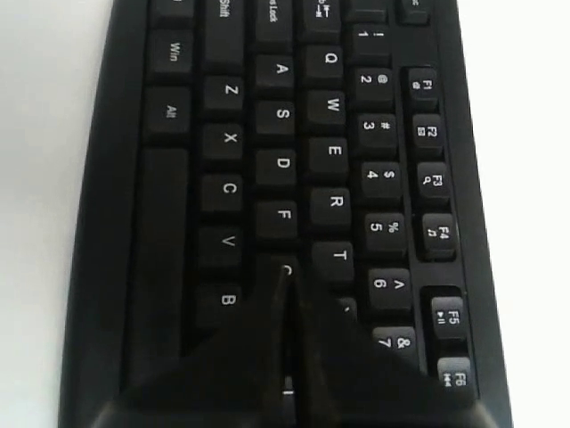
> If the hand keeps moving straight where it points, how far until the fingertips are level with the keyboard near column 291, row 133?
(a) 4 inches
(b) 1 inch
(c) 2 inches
c
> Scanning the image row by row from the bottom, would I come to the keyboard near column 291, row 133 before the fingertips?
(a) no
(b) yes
a
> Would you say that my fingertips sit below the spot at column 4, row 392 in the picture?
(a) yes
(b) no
b
